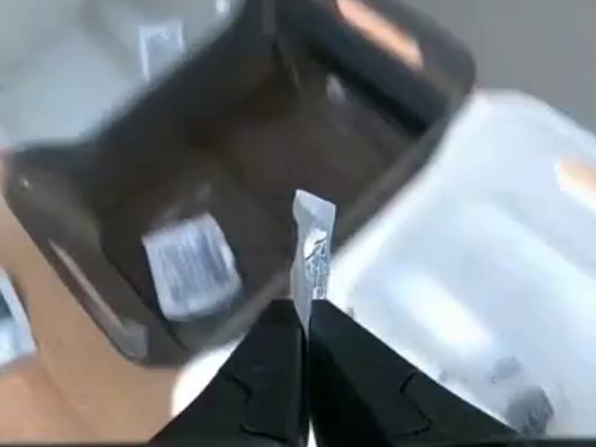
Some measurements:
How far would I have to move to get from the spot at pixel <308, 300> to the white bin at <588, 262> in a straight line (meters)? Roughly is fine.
roughly 0.21 m

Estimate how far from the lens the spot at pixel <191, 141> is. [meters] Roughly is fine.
roughly 0.34 m

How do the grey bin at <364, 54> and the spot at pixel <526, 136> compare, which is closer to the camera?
the spot at pixel <526, 136>

